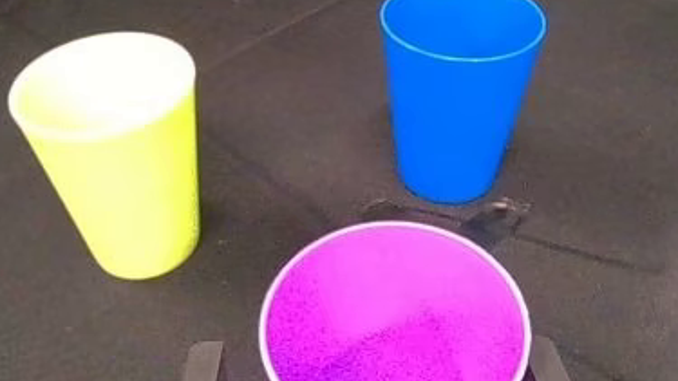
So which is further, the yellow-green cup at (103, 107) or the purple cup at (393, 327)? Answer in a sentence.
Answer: The yellow-green cup is the more distant one.
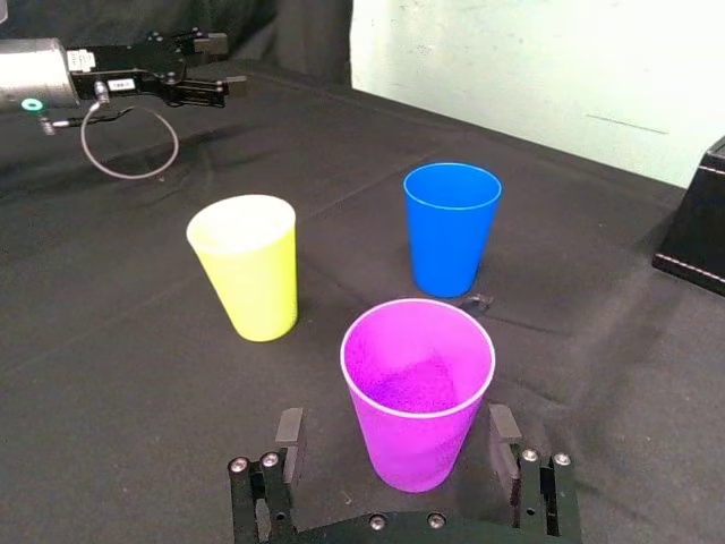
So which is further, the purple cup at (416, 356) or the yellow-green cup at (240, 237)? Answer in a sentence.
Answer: The yellow-green cup is the more distant one.
